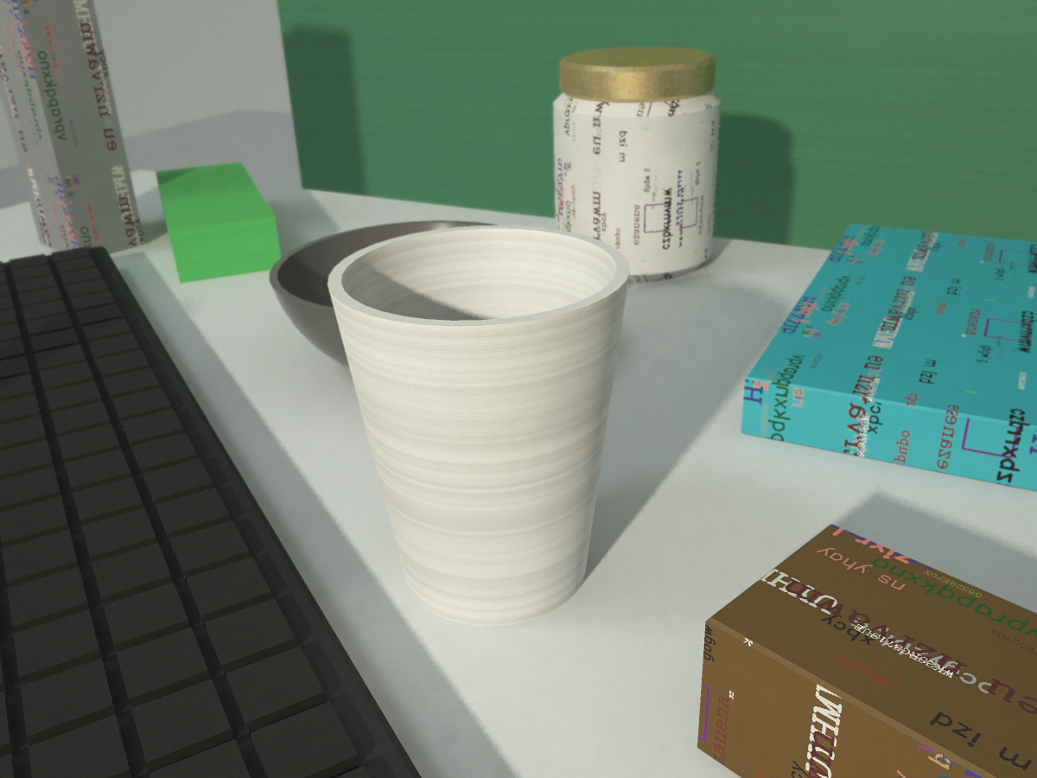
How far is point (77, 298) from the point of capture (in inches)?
16.12

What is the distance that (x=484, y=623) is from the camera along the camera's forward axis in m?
0.236

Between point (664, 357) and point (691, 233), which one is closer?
point (664, 357)

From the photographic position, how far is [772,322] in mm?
403

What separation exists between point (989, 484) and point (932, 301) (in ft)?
0.326

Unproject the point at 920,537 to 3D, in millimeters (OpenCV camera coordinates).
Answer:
(111, 41, 264)

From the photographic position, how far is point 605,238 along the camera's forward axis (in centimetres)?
44.1

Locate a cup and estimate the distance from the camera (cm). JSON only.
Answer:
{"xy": [486, 406], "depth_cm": 20.1}

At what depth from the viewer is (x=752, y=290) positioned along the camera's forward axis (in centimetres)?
43.8

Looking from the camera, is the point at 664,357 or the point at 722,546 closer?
the point at 722,546

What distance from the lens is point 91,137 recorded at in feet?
1.628

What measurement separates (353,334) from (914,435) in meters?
0.179

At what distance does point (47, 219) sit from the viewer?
20.51 inches

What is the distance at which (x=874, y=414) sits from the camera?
29.4 cm

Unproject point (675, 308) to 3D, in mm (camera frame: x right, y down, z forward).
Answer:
(69, -36, 422)

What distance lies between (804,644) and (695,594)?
0.069 m

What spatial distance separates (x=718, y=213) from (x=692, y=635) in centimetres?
51.5

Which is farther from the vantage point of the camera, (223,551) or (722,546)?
(722,546)
